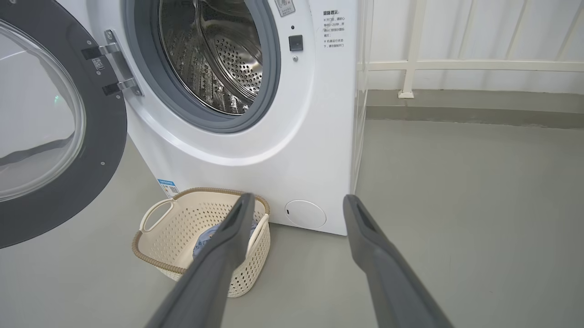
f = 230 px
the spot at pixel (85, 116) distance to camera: 415 mm
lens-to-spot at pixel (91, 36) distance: 418 mm
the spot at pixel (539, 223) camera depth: 528 mm
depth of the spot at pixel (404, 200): 652 mm
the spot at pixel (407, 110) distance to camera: 1021 mm
